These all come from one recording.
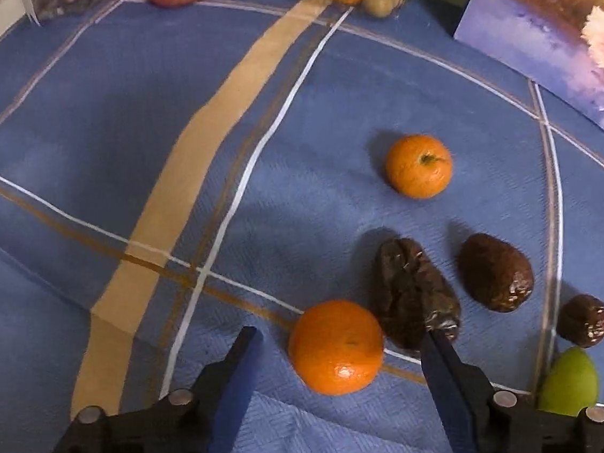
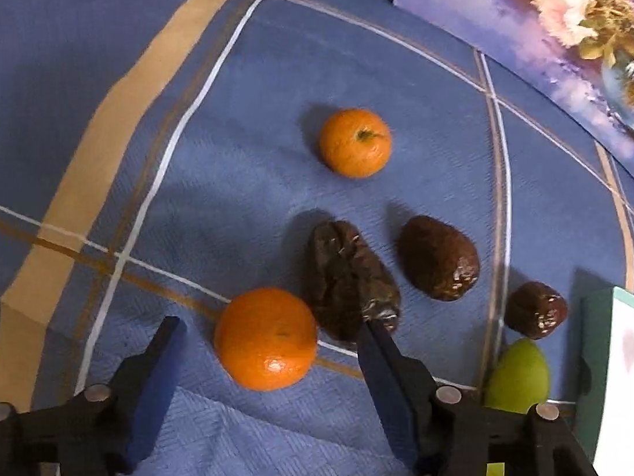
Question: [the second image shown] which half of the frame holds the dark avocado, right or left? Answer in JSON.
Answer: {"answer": "right"}

